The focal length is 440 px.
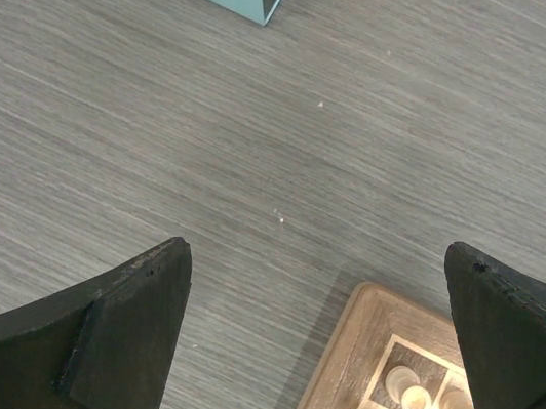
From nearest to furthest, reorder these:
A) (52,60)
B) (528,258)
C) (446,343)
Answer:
(446,343) < (528,258) < (52,60)

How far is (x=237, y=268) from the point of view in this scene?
0.25 m

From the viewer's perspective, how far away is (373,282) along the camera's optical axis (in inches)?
9.68

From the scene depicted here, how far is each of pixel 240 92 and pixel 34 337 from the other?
0.21 metres

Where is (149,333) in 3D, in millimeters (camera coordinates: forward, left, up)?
(118, 31, -33)

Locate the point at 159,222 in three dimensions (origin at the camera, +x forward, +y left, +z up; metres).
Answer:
(0.256, 0.062, -0.010)

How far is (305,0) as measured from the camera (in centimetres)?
26.8

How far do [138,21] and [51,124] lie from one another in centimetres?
7.8

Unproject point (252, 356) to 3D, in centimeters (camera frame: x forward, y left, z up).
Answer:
(24.4, 1.0, -8.2)

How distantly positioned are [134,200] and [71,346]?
18.1 cm

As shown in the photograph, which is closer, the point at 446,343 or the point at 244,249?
the point at 446,343

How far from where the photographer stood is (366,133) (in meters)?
0.26

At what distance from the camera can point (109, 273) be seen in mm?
115

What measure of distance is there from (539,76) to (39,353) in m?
0.29

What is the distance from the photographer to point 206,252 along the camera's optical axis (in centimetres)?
25.3

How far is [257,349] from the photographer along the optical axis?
0.24m

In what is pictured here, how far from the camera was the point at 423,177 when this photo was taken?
251 millimetres

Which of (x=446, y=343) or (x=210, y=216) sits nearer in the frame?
(x=446, y=343)

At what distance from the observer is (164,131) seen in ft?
0.86

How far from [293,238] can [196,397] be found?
0.10 m

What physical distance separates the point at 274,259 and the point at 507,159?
0.15 metres

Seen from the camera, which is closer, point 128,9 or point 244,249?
point 244,249

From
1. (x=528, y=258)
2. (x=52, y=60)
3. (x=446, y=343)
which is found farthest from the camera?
(x=52, y=60)
